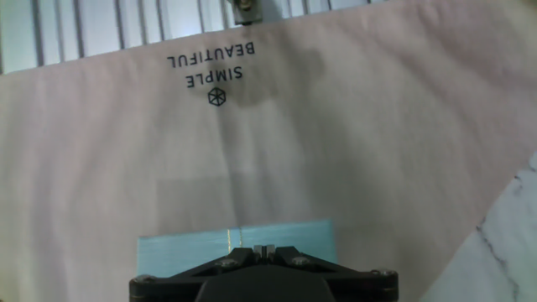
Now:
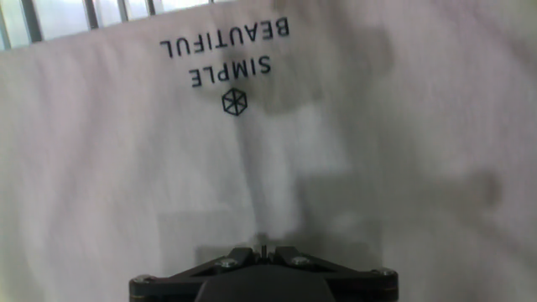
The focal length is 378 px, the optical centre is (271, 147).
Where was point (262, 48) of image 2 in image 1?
[236, 61]
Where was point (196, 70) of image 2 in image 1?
[191, 76]
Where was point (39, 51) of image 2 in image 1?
[84, 64]
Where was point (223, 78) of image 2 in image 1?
[209, 80]
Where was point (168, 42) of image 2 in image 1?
[172, 57]
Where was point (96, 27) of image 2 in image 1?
[123, 48]
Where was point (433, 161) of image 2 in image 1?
[359, 139]
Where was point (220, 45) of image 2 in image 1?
[208, 59]
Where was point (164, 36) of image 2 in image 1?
[170, 53]
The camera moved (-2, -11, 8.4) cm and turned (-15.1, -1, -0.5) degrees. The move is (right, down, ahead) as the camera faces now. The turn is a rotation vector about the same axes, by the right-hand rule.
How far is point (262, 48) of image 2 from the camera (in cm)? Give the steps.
Match in image 1: (236, 61)
Lens distortion: small
Corrected for the turn = (236, 61) rotated by (15.1, 1, 0.5) degrees = (241, -53)
Disparity in y = -53 - 48 = -101 px
Pixels from centre = -53 - 147 = -200 px
Depth = (focal length * move down - pixels from centre * move ahead) / disparity = (378 * (-11) - (-200) * 8.4) / (-101) = (-4158 - (-1680)) / (-101) = -2478 / (-101) = 24.5 cm
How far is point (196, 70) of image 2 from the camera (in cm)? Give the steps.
Match in image 1: (191, 76)
Lens distortion: small
Corrected for the turn = (191, 76) rotated by (15.1, 1, 0.5) degrees = (192, -35)
Disparity in y = -35 - 70 = -105 px
Pixels from centre = -35 - 147 = -182 px
Depth = (focal length * move down - pixels from centre * move ahead) / disparity = (378 * (-11) - (-182) * 8.4) / (-105) = (-4158 - (-1528.8)) / (-105) = -2629.2 / (-105) = 25.0 cm
